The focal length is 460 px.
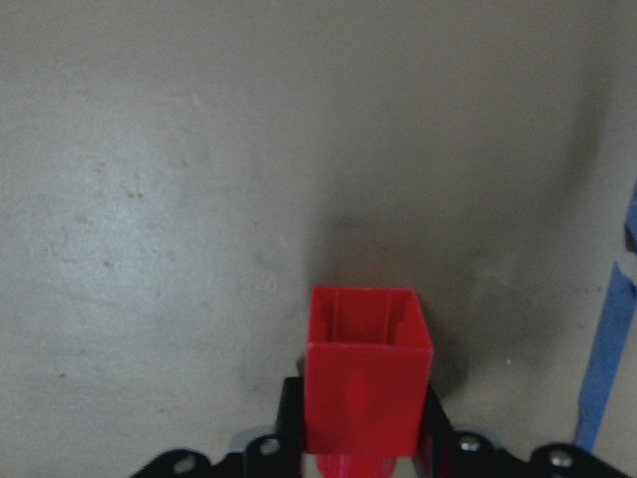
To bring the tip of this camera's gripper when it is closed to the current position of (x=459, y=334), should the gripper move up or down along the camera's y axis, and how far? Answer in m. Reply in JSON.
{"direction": "up", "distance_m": 0.028}

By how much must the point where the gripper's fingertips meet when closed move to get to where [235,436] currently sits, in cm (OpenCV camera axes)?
(-4.3, 1.4, 0.9)

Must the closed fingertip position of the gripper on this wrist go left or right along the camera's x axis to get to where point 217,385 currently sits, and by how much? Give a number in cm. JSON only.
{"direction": "left", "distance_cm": 4.8}

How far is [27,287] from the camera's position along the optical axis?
0.483ft

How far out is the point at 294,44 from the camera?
0.12 metres

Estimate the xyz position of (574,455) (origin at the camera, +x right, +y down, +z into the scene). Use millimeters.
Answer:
(57, 48, 103)

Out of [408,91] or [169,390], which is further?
[169,390]

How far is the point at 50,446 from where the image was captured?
0.17 metres

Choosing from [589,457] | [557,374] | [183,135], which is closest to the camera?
[589,457]

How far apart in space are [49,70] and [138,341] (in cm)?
8.6

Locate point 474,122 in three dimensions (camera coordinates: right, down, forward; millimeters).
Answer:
(41, -31, 122)

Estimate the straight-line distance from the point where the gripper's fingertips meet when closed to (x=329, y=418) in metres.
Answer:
0.04

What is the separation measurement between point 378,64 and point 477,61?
2.5cm

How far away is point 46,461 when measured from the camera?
0.586 ft

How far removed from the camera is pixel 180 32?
11.5 centimetres

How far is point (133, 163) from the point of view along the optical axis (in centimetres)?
13.0

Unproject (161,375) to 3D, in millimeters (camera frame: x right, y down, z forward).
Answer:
(-55, 47, 160)

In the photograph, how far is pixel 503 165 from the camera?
126 millimetres

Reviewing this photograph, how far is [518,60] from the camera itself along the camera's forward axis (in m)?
0.12

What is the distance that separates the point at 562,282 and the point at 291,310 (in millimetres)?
83

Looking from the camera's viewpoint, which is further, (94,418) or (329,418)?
(94,418)

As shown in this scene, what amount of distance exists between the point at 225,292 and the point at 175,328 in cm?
2.2

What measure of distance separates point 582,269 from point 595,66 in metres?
0.06

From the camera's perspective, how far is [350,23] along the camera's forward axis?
0.11m

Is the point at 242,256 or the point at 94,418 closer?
the point at 242,256

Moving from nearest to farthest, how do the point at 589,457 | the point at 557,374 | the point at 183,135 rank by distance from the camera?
1. the point at 589,457
2. the point at 183,135
3. the point at 557,374

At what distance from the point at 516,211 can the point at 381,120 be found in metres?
0.05
